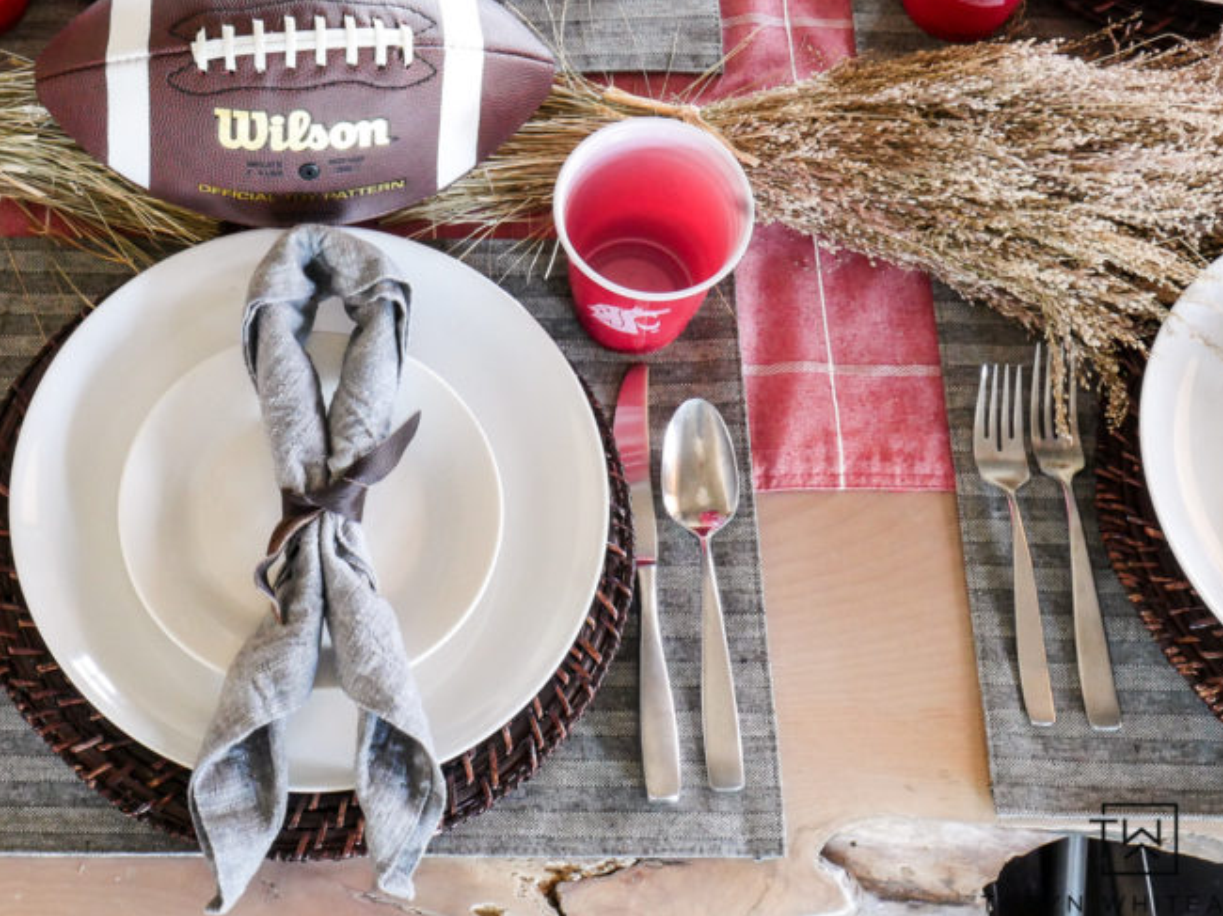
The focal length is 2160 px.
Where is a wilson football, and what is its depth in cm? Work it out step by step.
Position in the image: (294, 79)
Edge pixels: (34, 79), (554, 72)
Span in pixels = √((554 − 34)² + (79 − 72)²) = 520 px
Physical span ≈ 25.4 cm
Distance from the camera = focal length × physical span ÷ span in pixels = 2160 × 25.4 ÷ 520 = 105.5 cm
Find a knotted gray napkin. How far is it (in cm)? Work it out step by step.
Position in the image: (320, 576)
Edge pixels: (224, 909), (332, 232)
Span in pixels = √((332 − 224)² + (909 − 232)²) = 686 px
Physical span ≈ 32.1 cm
Distance from the camera = focal length × physical span ÷ span in pixels = 2160 × 32.1 ÷ 686 = 101.1 cm
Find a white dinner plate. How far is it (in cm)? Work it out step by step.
Position in the image: (206, 326)
Edge pixels: (8, 495), (606, 506)
Span in pixels = √((606 − 8)² + (506 − 495)²) = 598 px
Physical span ≈ 29.9 cm
Distance from the camera = focal length × physical span ÷ span in pixels = 2160 × 29.9 ÷ 598 = 108.0 cm
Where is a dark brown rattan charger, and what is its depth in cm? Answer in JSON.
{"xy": [170, 779], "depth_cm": 103.5}
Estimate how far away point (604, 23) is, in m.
1.230
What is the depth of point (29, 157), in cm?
117.0
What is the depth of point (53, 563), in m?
1.062
